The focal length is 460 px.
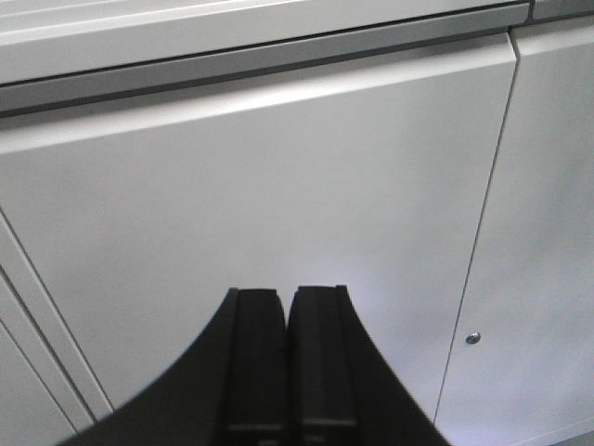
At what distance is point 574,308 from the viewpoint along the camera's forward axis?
2.074ft

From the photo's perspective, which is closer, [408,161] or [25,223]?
[25,223]

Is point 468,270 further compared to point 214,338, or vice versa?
point 468,270

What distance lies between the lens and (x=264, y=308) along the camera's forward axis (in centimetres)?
9.9

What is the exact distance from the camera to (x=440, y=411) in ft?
2.352

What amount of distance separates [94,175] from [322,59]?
193 mm

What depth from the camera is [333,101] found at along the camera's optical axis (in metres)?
0.358

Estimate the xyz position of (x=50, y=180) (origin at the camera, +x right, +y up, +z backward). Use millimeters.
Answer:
(-177, 16, -344)

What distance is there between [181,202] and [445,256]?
297 millimetres

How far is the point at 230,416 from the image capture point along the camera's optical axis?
69 mm

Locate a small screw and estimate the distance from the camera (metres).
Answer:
(471, 337), 0.614 metres

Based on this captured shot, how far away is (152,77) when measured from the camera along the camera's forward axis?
0.311 metres

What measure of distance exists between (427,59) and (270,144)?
5.59 inches

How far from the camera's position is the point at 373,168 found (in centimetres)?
40.9

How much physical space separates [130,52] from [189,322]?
0.284 m

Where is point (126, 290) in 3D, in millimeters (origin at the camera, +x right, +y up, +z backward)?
(-150, -83, -429)

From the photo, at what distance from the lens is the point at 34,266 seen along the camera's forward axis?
39.0cm

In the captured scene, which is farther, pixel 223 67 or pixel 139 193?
pixel 139 193
